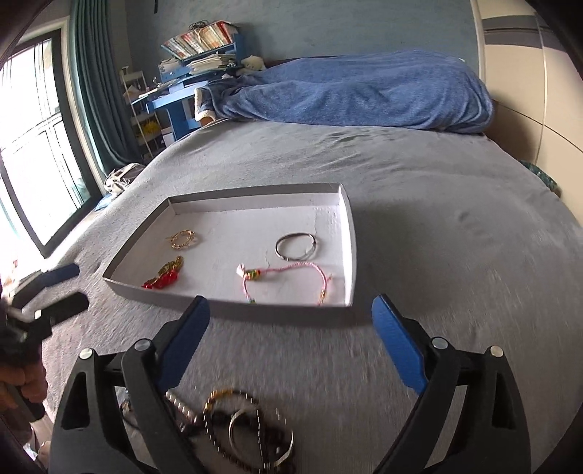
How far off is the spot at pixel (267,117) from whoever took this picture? 889 mm
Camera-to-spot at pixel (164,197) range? 436 mm
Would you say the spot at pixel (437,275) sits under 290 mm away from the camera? yes
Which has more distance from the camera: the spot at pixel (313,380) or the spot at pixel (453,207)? the spot at pixel (453,207)
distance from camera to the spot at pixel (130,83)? 1310 mm
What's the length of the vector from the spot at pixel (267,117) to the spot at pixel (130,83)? 1711 mm
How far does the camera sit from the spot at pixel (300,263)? 237 mm
